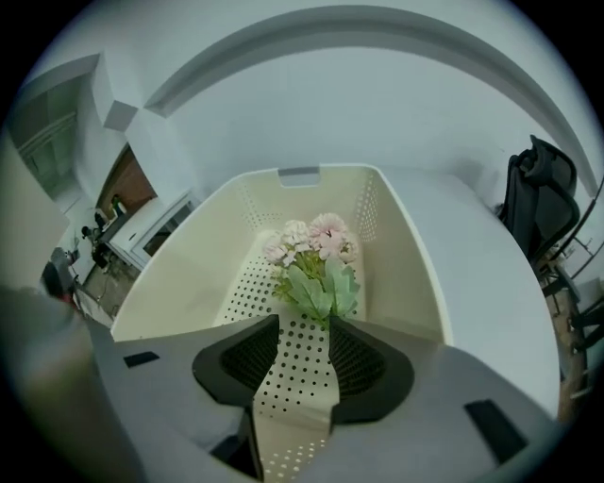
The camera sees pixel (358, 224) at a depth of 25.8 centimeters.
Looking at pixel (196, 238) and pixel (275, 306), what sits nearer the lens is pixel (196, 238).
Between pixel (337, 217) and pixel (247, 198), the more distant from the lens is pixel (247, 198).
Pixel (420, 278) sits 7.6 centimeters from the camera.
The depth of pixel (319, 209) is 26.2 centimeters.
